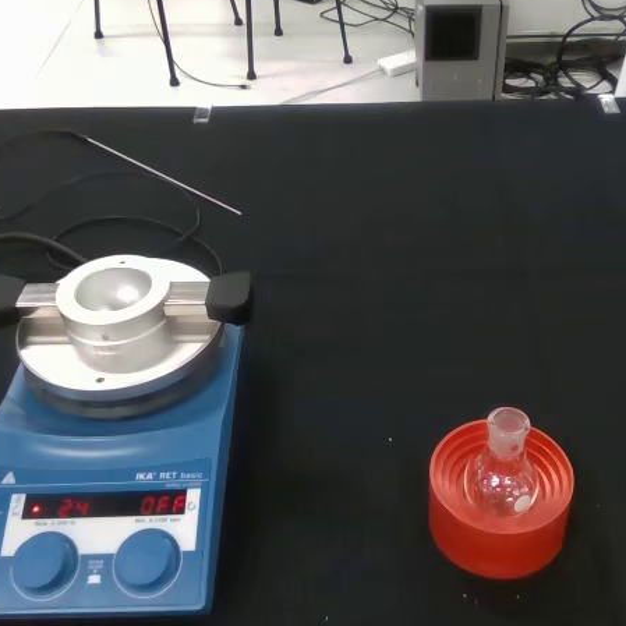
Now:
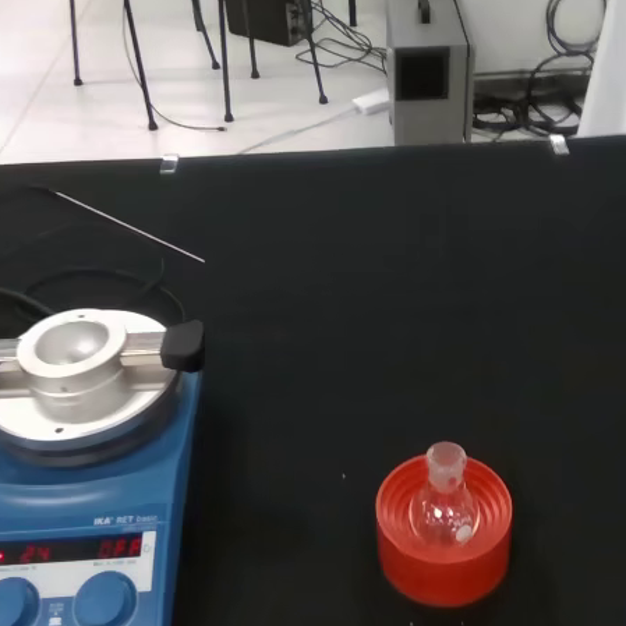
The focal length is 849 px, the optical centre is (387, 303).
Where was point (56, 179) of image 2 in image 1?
[85, 124]
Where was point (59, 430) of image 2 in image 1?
[100, 379]
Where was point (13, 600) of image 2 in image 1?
[50, 555]
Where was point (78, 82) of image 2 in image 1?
[99, 36]
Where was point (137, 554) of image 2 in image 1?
[181, 511]
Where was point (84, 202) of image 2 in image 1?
[115, 150]
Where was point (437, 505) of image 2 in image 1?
[494, 473]
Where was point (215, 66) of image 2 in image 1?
[238, 22]
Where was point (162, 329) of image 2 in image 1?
[206, 279]
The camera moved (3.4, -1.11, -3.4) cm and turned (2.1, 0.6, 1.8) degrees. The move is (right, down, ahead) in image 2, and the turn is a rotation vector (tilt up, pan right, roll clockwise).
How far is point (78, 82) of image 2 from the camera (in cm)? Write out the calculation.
In image 1: (99, 36)
Lens distortion: small
With the camera's turn undone = (99, 36) rotated by (-2.1, -0.6, -1.8) degrees = (84, 78)
Shift in x = 84 - 78 = 6 px, too small to triangulate
Estimated depth ~ 293.6 cm
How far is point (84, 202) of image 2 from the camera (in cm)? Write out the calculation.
In image 1: (115, 150)
Lens distortion: small
With the camera's turn undone = (115, 150) rotated by (-2.1, -0.6, -1.8) degrees = (103, 190)
Shift in x = 103 - 84 = 19 px
Pixels from centre = 103 - 387 = -284 px
Depth = (focal length * move right - pixels from centre * move ahead) / shift = (849 * 3.4 - (-284) * (-3.4)) / 19 = (2886.6 - 965.6) / 19 = 1921 / 19 = 101.1 cm
